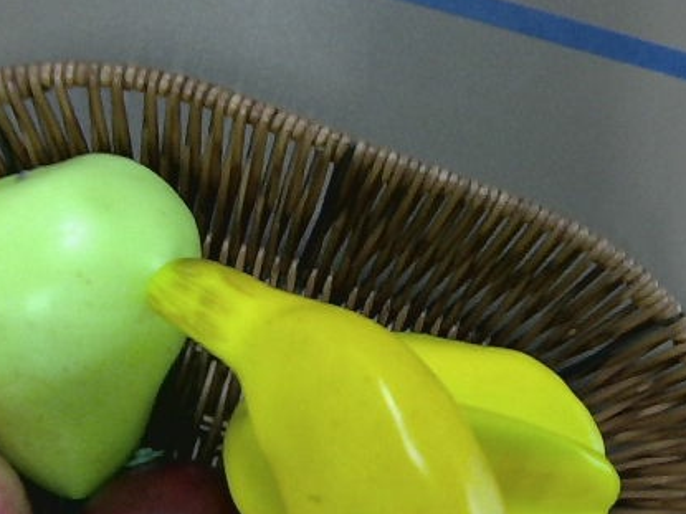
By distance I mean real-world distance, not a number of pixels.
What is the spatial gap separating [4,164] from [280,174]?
0.258 ft

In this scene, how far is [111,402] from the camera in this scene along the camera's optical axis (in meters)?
0.189

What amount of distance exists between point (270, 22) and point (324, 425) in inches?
6.37

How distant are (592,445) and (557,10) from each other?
0.154 metres

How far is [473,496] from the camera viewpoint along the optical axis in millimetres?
130

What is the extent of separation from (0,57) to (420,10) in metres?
0.139

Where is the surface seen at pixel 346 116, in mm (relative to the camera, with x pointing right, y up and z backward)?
(1, 47, -255)

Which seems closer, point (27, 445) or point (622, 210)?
point (27, 445)

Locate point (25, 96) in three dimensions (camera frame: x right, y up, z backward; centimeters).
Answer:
(-8.7, 4.4, -21.0)

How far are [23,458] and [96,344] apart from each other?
4.4cm

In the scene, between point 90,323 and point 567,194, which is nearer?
point 90,323

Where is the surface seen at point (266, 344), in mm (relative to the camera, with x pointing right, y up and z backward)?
(-15, -17, -150)

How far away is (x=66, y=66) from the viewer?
0.207 meters

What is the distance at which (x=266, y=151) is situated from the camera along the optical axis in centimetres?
22.2

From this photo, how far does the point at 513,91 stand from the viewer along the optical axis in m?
0.262

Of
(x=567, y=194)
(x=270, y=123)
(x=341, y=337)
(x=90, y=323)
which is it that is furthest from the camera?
(x=567, y=194)

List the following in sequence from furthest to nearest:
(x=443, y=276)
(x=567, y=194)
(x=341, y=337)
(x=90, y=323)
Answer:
(x=567, y=194) → (x=443, y=276) → (x=90, y=323) → (x=341, y=337)

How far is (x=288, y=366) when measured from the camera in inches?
5.73

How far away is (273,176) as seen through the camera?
0.729ft

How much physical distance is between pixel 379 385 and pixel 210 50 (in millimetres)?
155

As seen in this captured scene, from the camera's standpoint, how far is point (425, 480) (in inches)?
5.08

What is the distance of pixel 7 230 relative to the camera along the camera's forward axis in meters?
0.171

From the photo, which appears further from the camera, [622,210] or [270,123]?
[622,210]
